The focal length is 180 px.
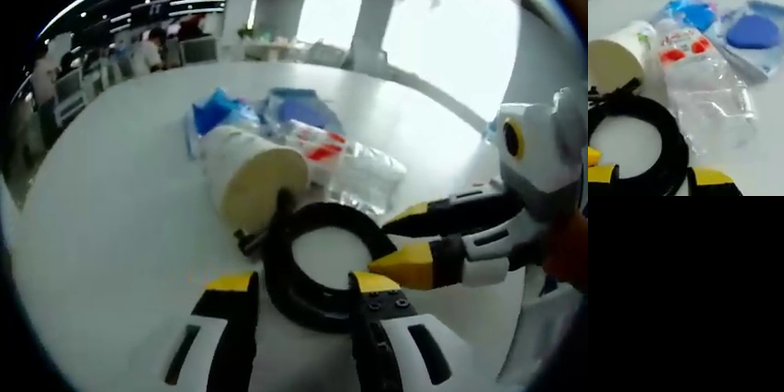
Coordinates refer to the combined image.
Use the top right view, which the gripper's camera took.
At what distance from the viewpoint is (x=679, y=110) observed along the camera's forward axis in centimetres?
13.2

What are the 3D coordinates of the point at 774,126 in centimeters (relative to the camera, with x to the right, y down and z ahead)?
(8.2, 2.6, 14.8)

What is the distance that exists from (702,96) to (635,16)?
30.5cm

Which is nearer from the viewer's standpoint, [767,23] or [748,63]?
[748,63]

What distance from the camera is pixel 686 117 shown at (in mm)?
127

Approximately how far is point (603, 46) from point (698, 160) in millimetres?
124

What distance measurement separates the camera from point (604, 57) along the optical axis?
14.6 cm

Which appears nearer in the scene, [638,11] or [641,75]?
[641,75]

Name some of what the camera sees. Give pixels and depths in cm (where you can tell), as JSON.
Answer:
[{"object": "paper cup", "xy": [618, 55], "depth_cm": 14.1}, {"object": "black coiled cable", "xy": [631, 143]}, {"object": "clear crushed plastic bottle", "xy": [707, 88]}, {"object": "blue packet", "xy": [691, 8], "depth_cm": 27.5}]

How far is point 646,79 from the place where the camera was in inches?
6.18

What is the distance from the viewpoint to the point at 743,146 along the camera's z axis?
138 millimetres

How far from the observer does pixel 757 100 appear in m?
0.170

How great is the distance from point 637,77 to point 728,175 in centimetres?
11.3

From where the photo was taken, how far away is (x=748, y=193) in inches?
4.43

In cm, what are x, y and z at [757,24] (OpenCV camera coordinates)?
(11.9, -11.2, 25.3)

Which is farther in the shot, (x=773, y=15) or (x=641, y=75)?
(x=773, y=15)

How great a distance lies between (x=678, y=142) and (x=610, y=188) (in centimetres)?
7.0

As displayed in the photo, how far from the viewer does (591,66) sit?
155 mm
